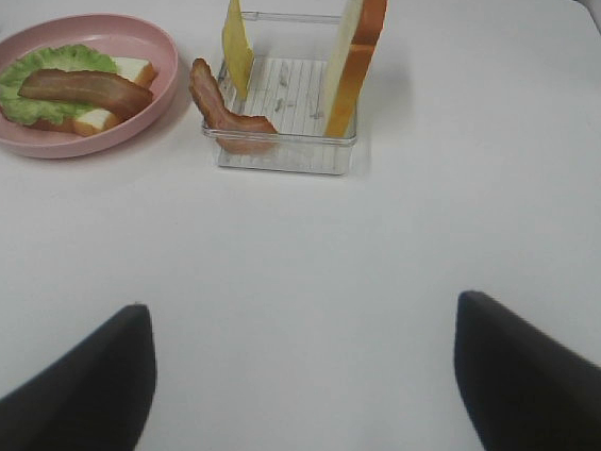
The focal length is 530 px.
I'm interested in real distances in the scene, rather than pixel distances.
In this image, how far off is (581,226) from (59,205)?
0.436 metres

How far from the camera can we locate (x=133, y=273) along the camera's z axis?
41.2cm

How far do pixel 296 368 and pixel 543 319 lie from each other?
18.1cm

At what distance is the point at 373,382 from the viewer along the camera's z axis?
1.185ft

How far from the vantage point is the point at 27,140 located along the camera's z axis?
0.486 meters

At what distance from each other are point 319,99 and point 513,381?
471 mm

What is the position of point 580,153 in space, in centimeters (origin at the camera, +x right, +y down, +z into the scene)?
(25.8, -6.7, 49.4)

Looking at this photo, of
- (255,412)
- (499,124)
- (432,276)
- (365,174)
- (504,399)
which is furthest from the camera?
(499,124)

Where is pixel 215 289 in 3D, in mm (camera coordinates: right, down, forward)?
(-64, 48, 404)

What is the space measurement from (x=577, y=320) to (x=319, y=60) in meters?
0.360

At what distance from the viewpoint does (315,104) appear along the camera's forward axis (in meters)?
0.535

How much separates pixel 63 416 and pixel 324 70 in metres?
0.533

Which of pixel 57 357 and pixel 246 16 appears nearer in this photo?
pixel 57 357

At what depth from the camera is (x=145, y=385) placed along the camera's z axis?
0.113m

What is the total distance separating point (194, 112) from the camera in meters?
0.528

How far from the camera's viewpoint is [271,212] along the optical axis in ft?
1.475

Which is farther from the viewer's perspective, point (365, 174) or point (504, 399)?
point (365, 174)

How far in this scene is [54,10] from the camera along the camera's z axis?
63.5 cm

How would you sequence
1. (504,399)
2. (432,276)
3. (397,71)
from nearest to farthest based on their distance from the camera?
(504,399) → (432,276) → (397,71)

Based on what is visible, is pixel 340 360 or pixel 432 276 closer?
pixel 340 360

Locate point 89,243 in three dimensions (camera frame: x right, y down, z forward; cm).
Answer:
(-16.9, 1.4, 42.9)

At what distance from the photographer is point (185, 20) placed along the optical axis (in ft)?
2.047

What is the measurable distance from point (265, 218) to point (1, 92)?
28.9cm
